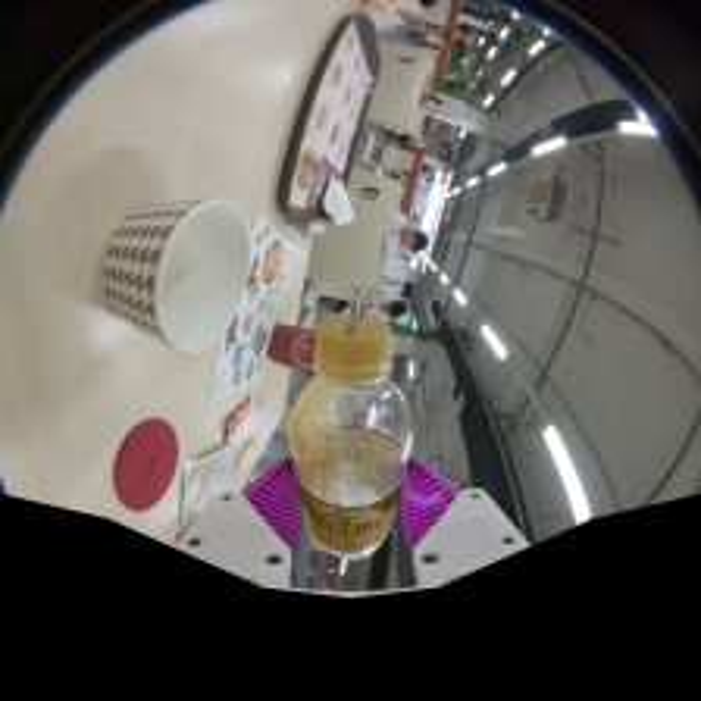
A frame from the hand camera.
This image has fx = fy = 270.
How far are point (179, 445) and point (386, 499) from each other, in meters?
approximately 0.21 meters
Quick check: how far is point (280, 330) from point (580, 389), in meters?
approximately 3.52 meters
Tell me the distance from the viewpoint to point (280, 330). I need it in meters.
approximately 0.42 meters
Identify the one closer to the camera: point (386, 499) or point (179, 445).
point (386, 499)
